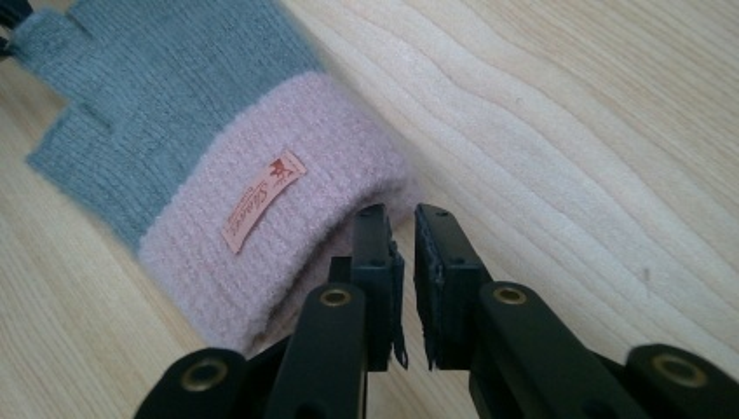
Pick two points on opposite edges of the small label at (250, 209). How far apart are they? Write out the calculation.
Physical size ≈ 3.1 cm
Opposite edges: (225, 240), (295, 157)
Size in pixels = sqrt((295 - 225)^2 + (240 - 157)^2) = 109 px
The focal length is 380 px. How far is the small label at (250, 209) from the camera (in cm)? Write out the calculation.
Depth = focal length * physical size / size in pixels = 380 * 3.1 / 109 = 10.8 cm
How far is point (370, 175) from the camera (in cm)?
10.4
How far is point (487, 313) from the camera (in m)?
0.07
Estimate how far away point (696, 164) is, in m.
0.13
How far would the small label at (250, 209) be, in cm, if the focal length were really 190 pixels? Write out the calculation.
Depth = focal length * physical size / size in pixels = 190 * 3.1 / 109 = 5.4 cm
